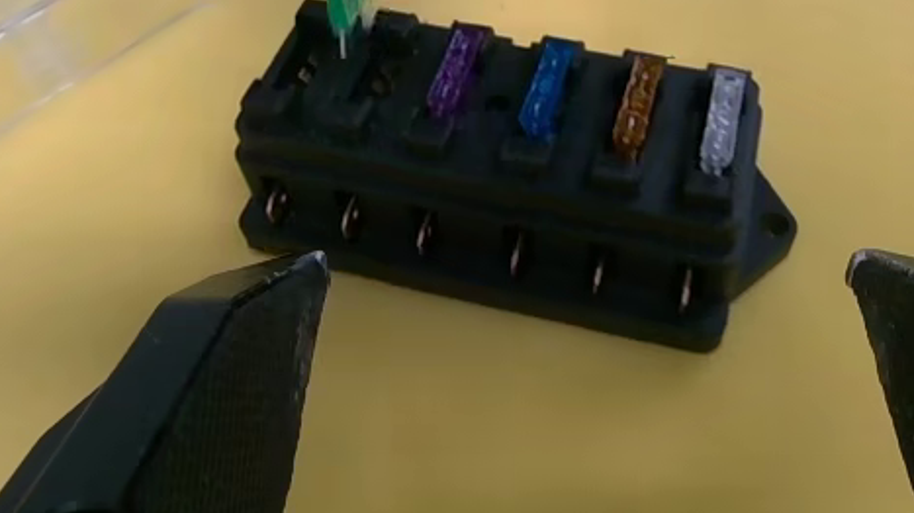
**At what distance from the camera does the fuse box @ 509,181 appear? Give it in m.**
0.140

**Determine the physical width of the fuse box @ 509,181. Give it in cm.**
5.4

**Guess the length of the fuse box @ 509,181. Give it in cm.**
11.5

